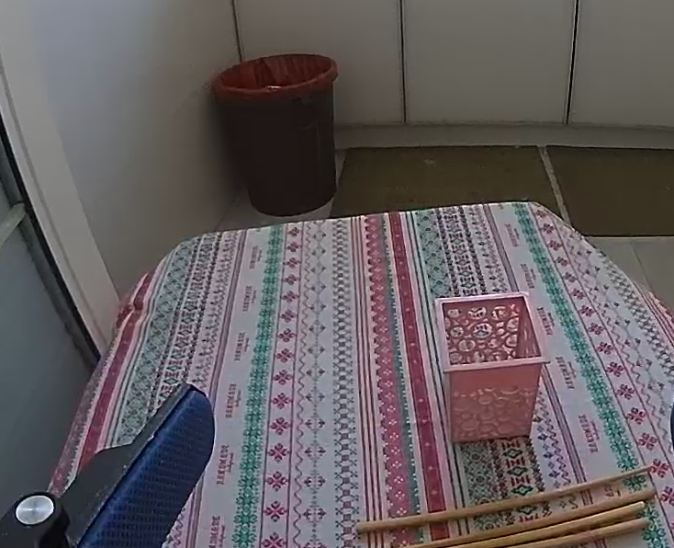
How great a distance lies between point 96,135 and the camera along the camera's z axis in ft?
2.449

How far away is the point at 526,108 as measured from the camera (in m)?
1.267

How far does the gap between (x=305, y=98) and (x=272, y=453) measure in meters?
0.774

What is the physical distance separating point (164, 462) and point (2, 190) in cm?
46.9

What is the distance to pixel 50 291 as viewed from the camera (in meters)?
0.537

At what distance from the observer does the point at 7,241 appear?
46.8 cm

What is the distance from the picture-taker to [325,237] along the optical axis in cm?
68.6

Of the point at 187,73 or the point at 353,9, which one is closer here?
the point at 187,73

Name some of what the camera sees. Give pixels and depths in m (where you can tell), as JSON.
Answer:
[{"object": "pink holder", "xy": [492, 363]}, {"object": "chopsticks", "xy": [522, 545], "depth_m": 0.360}, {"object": "tablecloth", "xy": [281, 351], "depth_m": 0.560}]

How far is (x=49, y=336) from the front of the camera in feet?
1.767

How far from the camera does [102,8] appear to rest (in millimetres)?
713

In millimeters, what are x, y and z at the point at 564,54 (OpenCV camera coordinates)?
(511, -506, 1158)

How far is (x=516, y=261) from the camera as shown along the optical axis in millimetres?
615

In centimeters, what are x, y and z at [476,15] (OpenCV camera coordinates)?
(29.5, -57.6, 114.0)

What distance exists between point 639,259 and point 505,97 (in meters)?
0.523

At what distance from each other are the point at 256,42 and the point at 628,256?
962 millimetres

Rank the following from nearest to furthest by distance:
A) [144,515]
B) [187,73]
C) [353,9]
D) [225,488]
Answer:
1. [144,515]
2. [225,488]
3. [187,73]
4. [353,9]

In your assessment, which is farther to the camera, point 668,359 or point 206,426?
point 668,359
